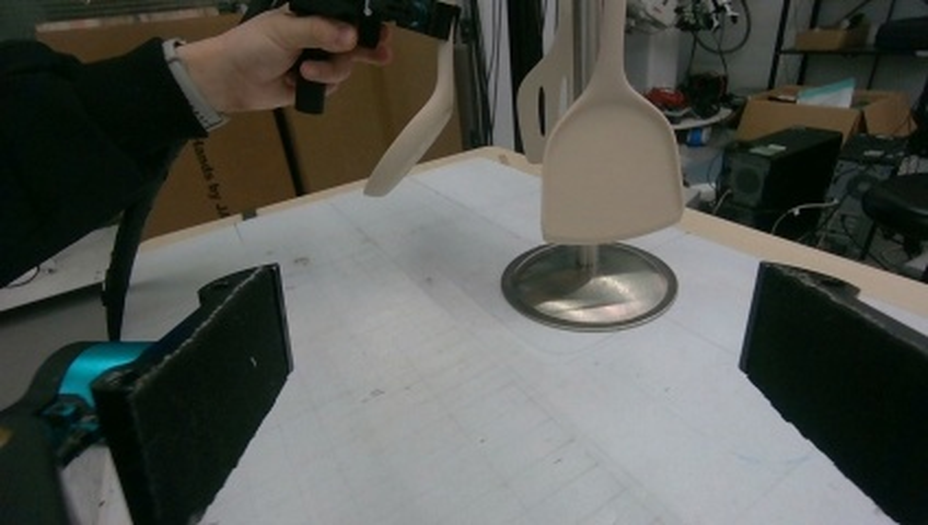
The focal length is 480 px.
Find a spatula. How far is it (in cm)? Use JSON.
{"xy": [609, 169], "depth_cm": 31.6}
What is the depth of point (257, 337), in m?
0.079
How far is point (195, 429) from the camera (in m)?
0.062
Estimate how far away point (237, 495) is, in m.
0.262
